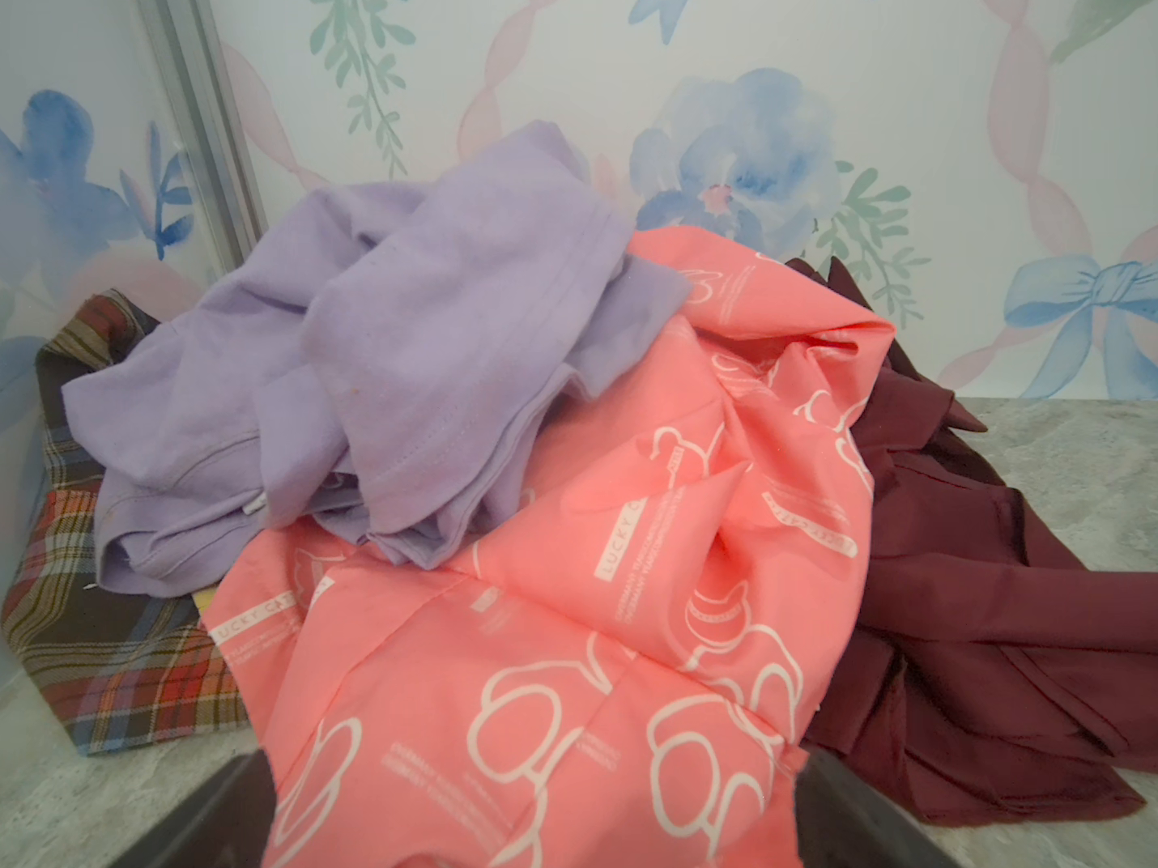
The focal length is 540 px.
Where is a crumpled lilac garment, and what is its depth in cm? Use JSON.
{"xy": [407, 367], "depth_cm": 15.9}
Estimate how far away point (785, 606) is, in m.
0.158
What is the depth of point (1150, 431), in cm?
38.5
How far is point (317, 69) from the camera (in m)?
0.410
